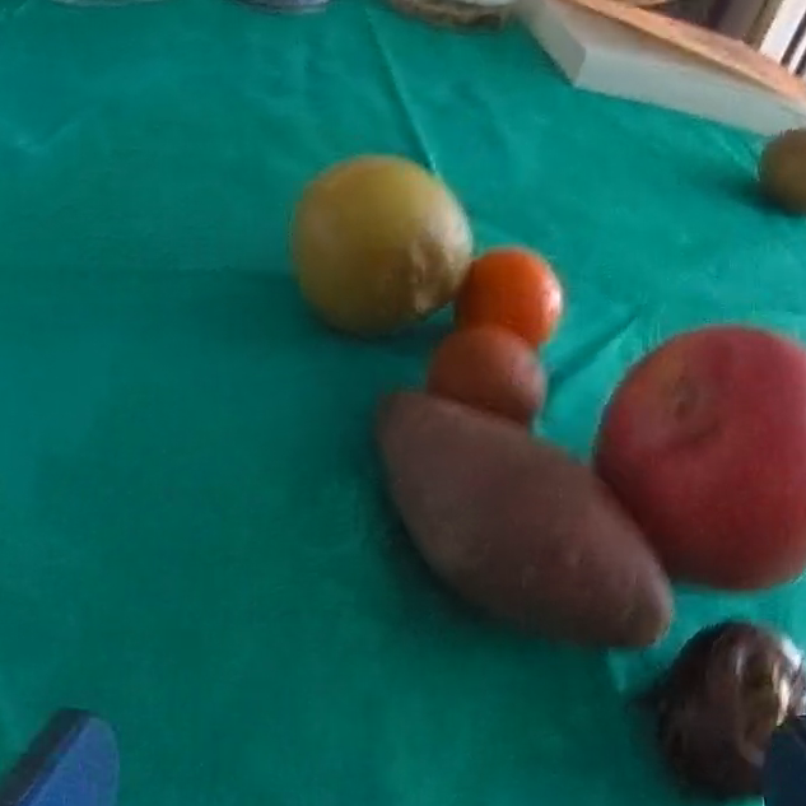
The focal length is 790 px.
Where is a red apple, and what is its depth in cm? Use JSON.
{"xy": [727, 455], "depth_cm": 16.2}
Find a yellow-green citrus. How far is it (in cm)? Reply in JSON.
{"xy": [380, 260], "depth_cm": 20.1}
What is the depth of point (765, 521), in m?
0.164
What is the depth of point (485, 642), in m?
0.180
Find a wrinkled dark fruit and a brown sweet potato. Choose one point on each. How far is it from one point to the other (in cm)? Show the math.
Wrinkled dark fruit: at (734, 703), depth ≈ 16.1 cm
Brown sweet potato: at (523, 531), depth ≈ 16.3 cm
Offset in the image plane ≈ 6.1 cm
Depth offset = 16.3 - 16.1 = 0.2 cm
Straight-line distance = √(offset in the image plane² + depth offset²) = √(6.1² + 0.2²) = 6.1 cm
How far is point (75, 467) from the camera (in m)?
0.179
